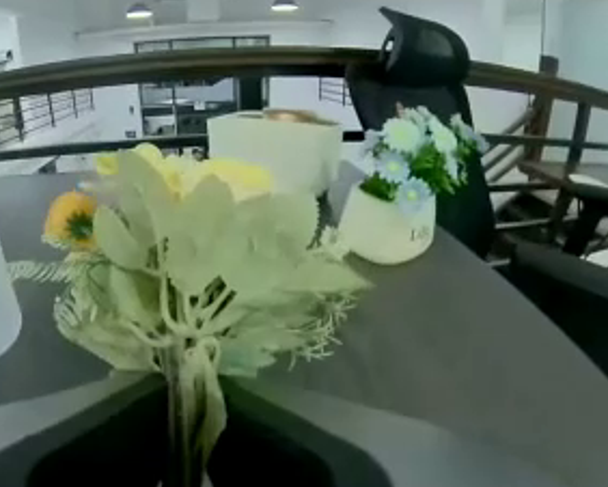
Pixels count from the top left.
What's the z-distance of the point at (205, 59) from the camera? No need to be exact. ~66 centimeters
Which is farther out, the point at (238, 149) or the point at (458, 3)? the point at (458, 3)
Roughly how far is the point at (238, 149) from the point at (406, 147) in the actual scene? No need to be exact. ~29 centimeters
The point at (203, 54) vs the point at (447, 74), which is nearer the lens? the point at (203, 54)
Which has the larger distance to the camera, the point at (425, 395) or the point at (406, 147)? the point at (406, 147)
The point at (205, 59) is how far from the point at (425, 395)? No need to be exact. ~75 centimeters
